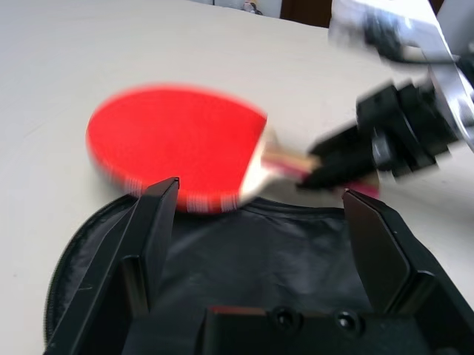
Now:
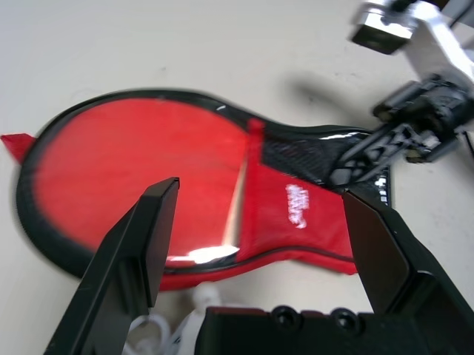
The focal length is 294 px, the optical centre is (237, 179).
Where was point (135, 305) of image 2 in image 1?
on the gripper
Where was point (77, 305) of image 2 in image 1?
on the gripper
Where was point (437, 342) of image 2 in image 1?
on the gripper
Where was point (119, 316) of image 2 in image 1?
on the gripper
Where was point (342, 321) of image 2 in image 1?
on the gripper
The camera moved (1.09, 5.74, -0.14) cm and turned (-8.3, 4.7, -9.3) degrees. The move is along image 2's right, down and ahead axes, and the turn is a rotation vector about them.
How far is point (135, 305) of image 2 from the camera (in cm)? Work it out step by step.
Same point in image 1: it moves with the camera, so can't triangulate
Depth ≈ 8.5 cm
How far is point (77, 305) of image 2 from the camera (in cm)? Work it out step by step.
Same point in image 1: it moves with the camera, so can't triangulate
Depth ≈ 6.3 cm
